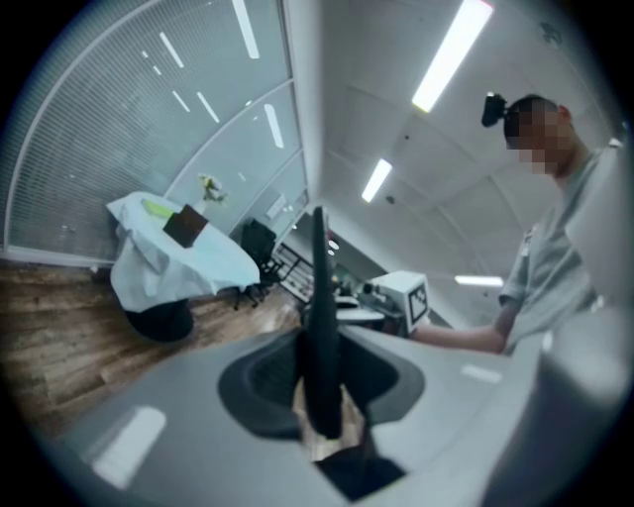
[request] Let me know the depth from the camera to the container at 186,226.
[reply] Its depth is about 0.55 m.
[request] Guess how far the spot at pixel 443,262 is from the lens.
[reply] 3.50 m.
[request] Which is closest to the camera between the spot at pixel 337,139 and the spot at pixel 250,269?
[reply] The spot at pixel 250,269 is in front.
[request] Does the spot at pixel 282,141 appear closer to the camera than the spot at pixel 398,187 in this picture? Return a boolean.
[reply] true
